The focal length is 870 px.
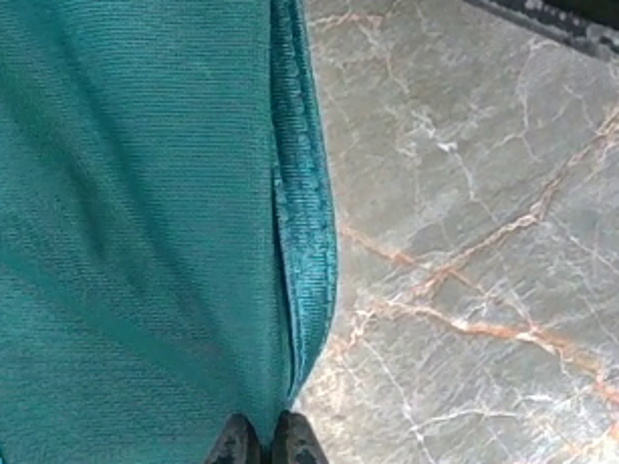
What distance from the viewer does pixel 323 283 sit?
168 mm

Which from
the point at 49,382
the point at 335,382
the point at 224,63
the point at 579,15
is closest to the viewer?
the point at 579,15

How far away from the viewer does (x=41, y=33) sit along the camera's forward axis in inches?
5.84

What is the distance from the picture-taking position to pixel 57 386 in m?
0.17

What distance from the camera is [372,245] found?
0.618ft

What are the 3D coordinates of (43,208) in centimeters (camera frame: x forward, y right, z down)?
(15.7, -4.8, -0.4)

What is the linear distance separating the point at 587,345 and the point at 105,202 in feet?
0.40

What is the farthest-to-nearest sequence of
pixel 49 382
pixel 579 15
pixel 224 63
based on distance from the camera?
pixel 49 382 → pixel 224 63 → pixel 579 15

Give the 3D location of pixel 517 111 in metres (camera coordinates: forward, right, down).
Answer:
(0.191, 0.044, -0.025)

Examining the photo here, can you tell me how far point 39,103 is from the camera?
6.00 inches

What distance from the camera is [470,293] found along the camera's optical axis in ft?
0.65

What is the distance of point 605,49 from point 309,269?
0.07 meters

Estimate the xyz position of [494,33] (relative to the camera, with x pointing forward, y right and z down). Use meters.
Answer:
(0.185, 0.038, -0.040)

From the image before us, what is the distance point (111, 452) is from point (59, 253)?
0.137ft

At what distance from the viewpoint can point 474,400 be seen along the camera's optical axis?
0.21m

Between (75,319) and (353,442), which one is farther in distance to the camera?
(353,442)

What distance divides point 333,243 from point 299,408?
44 millimetres

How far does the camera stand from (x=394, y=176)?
0.611 ft

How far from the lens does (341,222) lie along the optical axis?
18.5 cm

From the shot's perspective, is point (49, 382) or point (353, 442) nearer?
point (49, 382)

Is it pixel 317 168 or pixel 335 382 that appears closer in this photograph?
pixel 317 168
